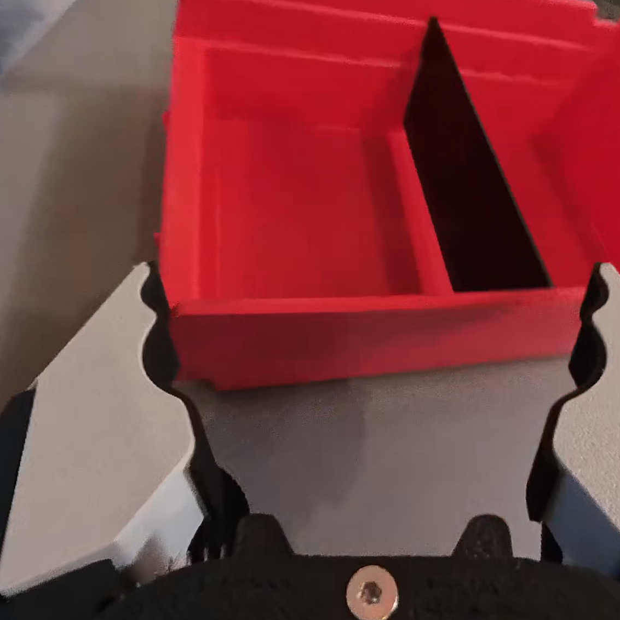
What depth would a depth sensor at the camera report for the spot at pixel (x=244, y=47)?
The camera is 260 mm from the spot at pixel (x=244, y=47).
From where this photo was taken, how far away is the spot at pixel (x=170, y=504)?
Looks like 71 mm.
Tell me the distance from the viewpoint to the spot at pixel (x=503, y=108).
300 mm.
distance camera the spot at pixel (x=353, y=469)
I'd say 205 mm.
